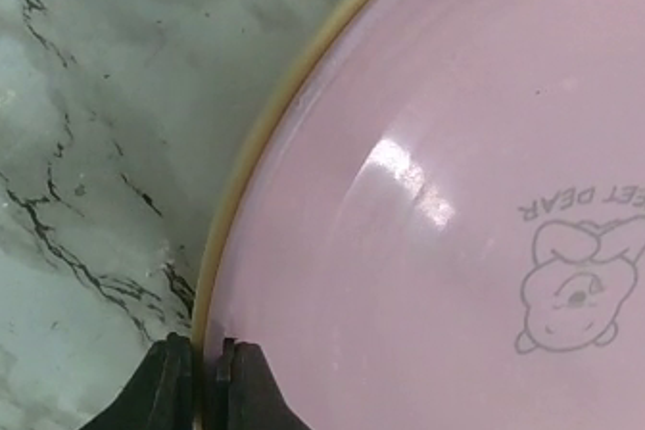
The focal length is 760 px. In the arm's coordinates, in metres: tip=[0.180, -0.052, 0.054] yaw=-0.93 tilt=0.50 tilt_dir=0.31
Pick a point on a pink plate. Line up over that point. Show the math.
Pink plate: at (538, 240)
Spot straight below the gripper: (187, 270)
Error right in the picture ≈ 0.080 m
Error up in the picture ≈ 0.012 m
Picture right, in the arm's axes = (cos(yaw), sin(yaw)) = (cos(-0.93), sin(-0.93)) = (0.598, -0.802)
Picture up, in the arm's axes = (-sin(yaw), cos(yaw)) = (0.802, 0.598)
Move = error right × picture right + error up × picture up = 0.080 × (0.598, -0.802) + 0.012 × (0.802, 0.598) = (0.057, -0.057) m
Goal = tip + move = (0.180, -0.052) + (0.057, -0.057) = (0.237, -0.109) m
Length of the move = √(0.057² + (-0.057)²) = 0.081 m
Lined up to begin with (within 0.02 m)? 0.081 ≥ 0.02, so no
